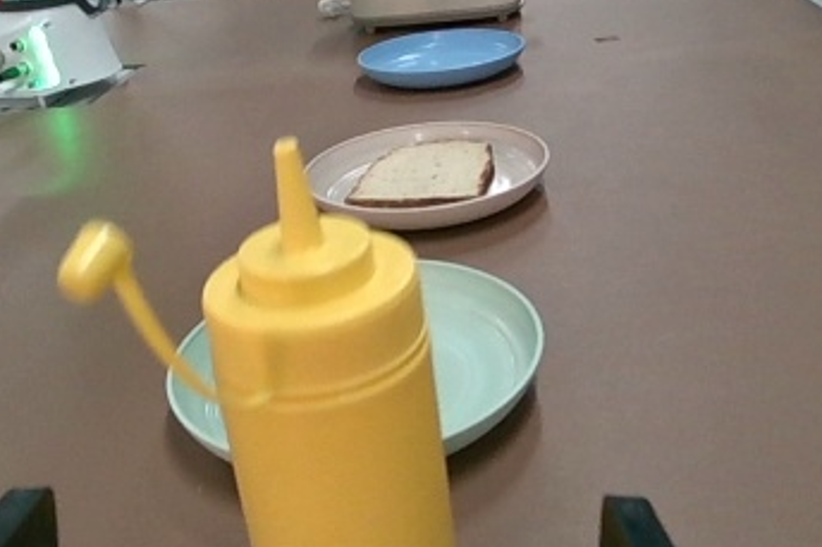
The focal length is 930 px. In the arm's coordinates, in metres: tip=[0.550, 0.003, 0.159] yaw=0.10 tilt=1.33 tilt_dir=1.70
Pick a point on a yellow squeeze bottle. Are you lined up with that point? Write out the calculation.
Yellow squeeze bottle: at (314, 306)
Going straight down, the gripper lands: below the picture
Gap right in the picture ≈ -0.010 m
Gap up in the picture ≈ 0.077 m
Picture right, in the arm's axes = (cos(yaw), sin(yaw)) = (cos(0.10), sin(0.10)) = (0.995, 0.100)
Picture up, in the arm's axes = (-sin(yaw), cos(yaw)) = (-0.100, 0.995)
Move = gap right × picture right + gap up × picture up = -0.010 × (0.995, 0.100) + 0.077 × (-0.100, 0.995) = (-0.018, 0.076) m
Goal = tip + move = (0.550, 0.003) + (-0.018, 0.076) = (0.532, 0.079) m
Distance to move = √((-0.018)² + 0.076²) = 0.078 m
Lined up (within 0.02 m)? 0.078 ≥ 0.02, so no
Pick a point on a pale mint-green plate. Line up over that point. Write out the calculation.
Pale mint-green plate: at (483, 323)
Going straight down, the gripper lands: below the picture
Gap right in the picture ≈ 0.044 m
Gap up in the picture ≈ 0.326 m
Picture right, in the arm's axes = (cos(yaw), sin(yaw)) = (cos(0.10), sin(0.10)) = (0.995, 0.100)
Picture up, in the arm's axes = (-sin(yaw), cos(yaw)) = (-0.100, 0.995)
Move = gap right × picture right + gap up × picture up = 0.044 × (0.995, 0.100) + 0.326 × (-0.100, 0.995) = (0.011, 0.329) m
Goal = tip + move = (0.550, 0.003) + (0.011, 0.329) = (0.561, 0.332) m
Distance to move = √(0.011² + 0.329²) = 0.329 m
Lined up before moving (within 0.02 m)? 0.329 ≥ 0.02, so no
